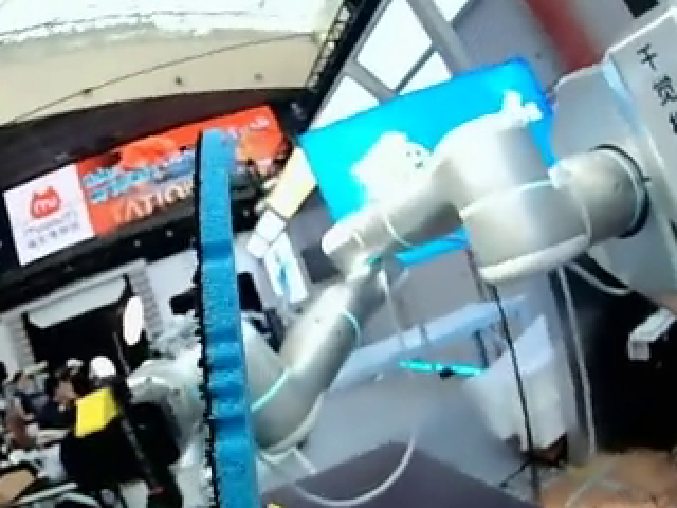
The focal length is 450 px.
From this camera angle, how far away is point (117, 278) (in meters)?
6.353

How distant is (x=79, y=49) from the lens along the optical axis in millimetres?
4537

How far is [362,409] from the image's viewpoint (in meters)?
4.306

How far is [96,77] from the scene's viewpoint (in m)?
4.748

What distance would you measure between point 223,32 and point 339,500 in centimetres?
570.0

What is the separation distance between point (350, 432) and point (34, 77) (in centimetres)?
542.5

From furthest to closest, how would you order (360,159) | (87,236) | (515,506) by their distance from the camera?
1. (87,236)
2. (360,159)
3. (515,506)

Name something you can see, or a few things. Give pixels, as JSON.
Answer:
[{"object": "insole", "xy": [223, 369]}]

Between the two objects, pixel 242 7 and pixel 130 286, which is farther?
pixel 130 286

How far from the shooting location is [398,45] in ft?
11.527

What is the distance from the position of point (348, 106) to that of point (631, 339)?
12.376ft

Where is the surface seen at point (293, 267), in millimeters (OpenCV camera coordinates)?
(-700, 212, 6907)

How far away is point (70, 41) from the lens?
4.307m

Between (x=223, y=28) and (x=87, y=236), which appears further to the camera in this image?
(x=87, y=236)

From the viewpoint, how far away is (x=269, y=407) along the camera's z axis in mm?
523

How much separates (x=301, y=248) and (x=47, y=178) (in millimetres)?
4118

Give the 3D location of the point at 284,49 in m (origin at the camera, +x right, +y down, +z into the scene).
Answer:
(-0.620, -2.887, 5.808)

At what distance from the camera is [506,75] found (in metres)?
1.691
